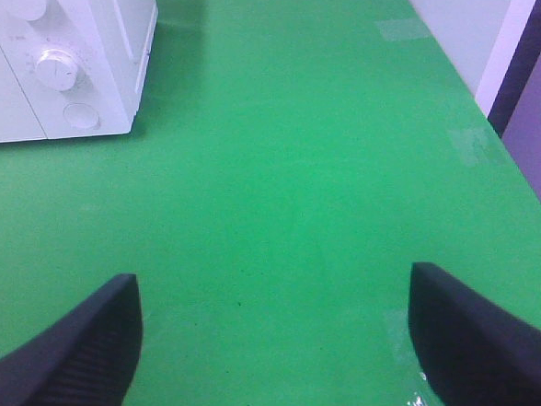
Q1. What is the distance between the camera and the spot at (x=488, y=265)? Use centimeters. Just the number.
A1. 41.6

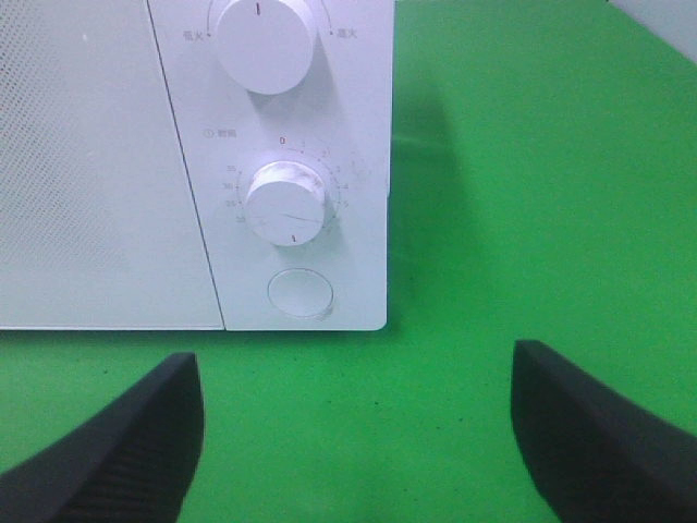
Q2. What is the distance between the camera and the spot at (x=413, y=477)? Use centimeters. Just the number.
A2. 25.7

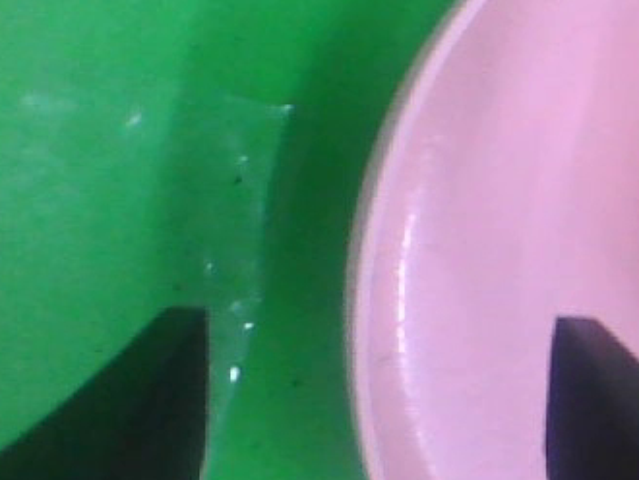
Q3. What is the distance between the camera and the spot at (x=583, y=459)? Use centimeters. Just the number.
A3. 10.1

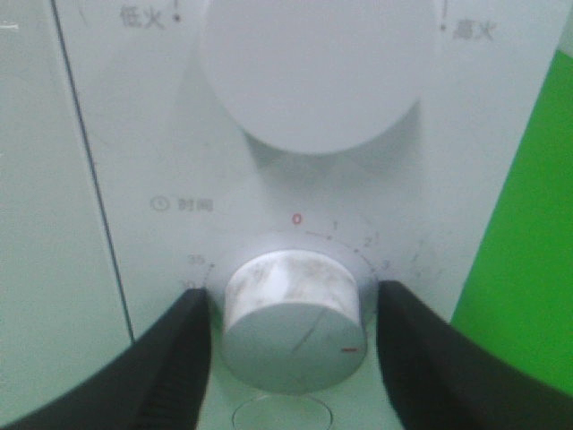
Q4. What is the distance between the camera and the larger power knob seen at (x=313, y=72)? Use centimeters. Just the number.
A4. 7.1

